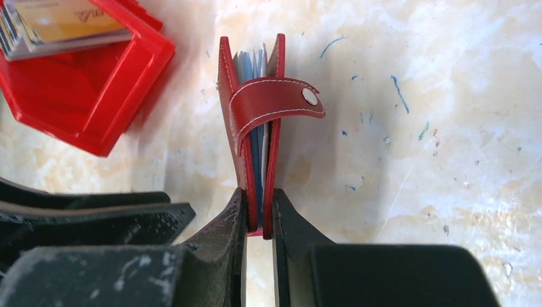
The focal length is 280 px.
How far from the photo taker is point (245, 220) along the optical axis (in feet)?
0.367

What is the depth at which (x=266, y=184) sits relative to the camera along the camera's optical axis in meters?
0.122

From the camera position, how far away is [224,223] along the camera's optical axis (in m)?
0.095

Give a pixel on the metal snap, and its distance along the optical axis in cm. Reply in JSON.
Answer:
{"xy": [310, 97], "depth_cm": 13.2}

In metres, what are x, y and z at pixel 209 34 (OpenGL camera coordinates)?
(-0.052, 0.101, -0.231)

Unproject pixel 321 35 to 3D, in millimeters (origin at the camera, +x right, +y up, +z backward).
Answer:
(34, 81, -186)

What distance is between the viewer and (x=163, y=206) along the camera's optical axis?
173 mm

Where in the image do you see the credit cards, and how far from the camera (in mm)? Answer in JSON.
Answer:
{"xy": [61, 23], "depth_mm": 230}

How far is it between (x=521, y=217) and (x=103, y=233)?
8.48 inches

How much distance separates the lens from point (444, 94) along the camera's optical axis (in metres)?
0.151

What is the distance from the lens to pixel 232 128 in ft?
0.423

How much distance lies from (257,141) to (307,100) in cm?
3.0

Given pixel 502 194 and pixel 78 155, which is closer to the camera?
pixel 502 194

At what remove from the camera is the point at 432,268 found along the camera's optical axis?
0.032 m

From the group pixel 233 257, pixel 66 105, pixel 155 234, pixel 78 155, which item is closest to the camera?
pixel 233 257

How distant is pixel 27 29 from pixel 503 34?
12.90 inches

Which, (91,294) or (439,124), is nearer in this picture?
(91,294)

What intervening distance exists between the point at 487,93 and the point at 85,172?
358mm

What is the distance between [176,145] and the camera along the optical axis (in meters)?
0.241
